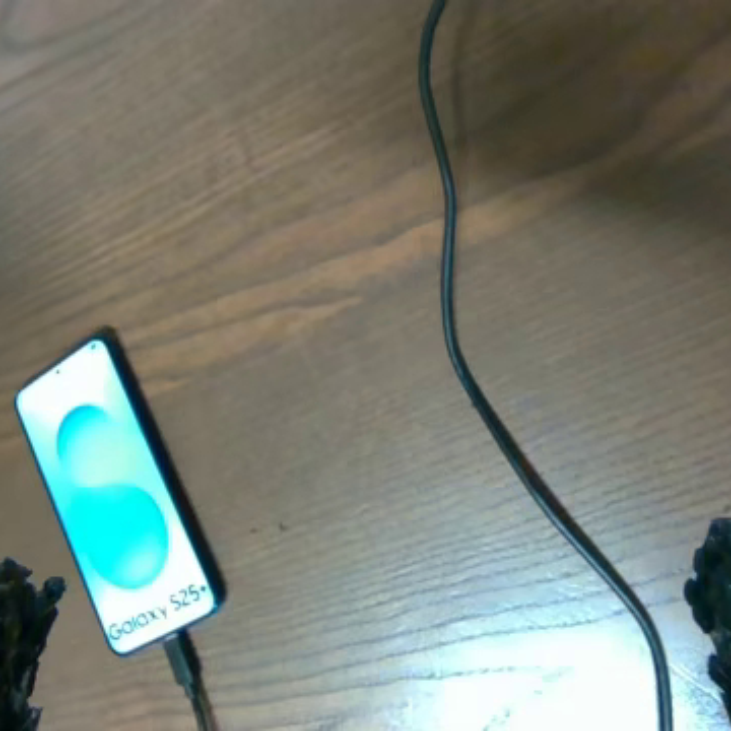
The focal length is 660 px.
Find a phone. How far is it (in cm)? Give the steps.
Location: (141, 555)
Opposite edges: (58, 362), (174, 632)
Size in pixels = sqrt((174 - 58)^2 + (632 - 362)^2) = 294 px
Real size ≈ 15.7 cm
Distance from the camera = focal length * real size / size in pixels = 660 * 15.7 / 294 = 35.2 cm
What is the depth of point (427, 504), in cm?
29.9
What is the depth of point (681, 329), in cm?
26.7
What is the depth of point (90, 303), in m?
0.368
